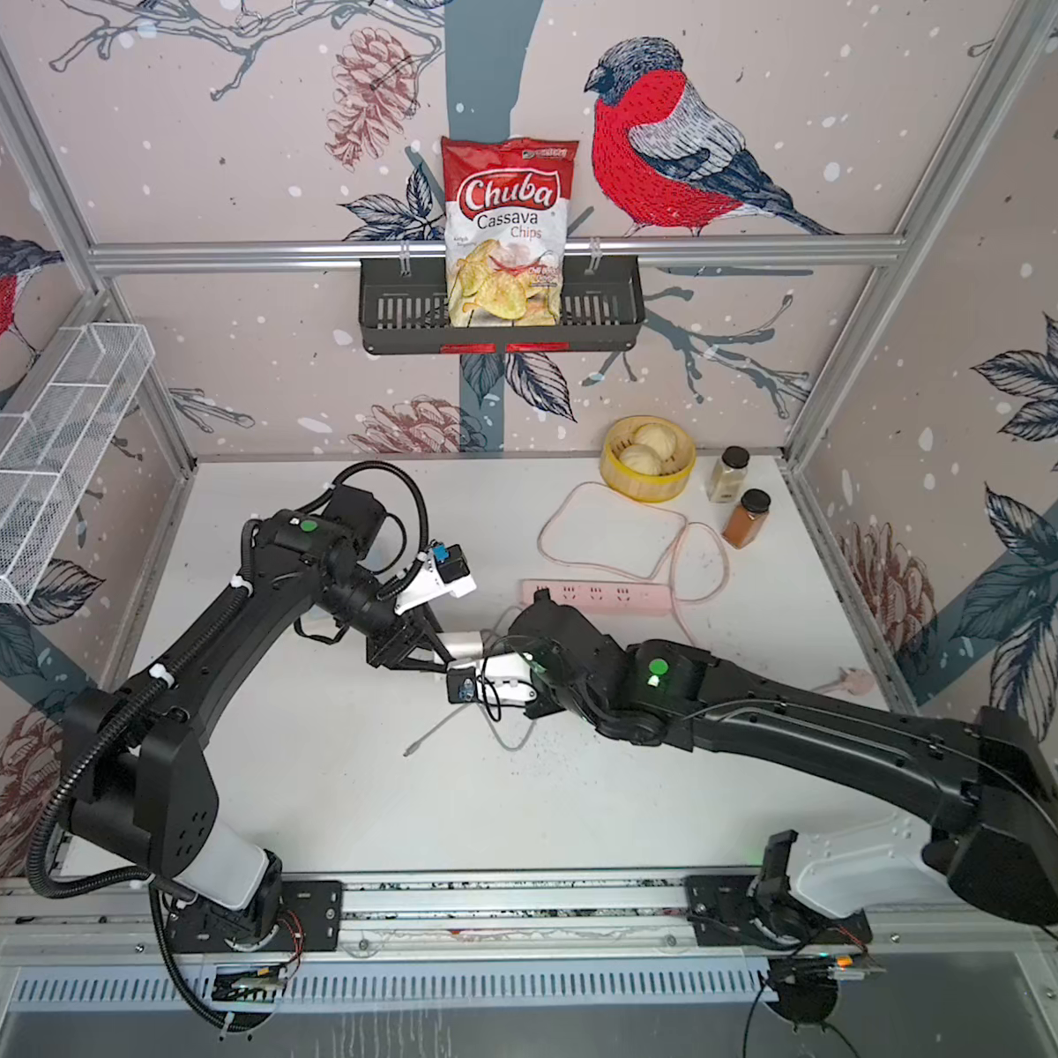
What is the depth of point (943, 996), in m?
0.706
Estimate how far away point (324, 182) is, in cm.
90.4
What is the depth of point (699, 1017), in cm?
69.0
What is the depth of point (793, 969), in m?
0.712
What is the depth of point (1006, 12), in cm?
74.7
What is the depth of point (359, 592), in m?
0.670
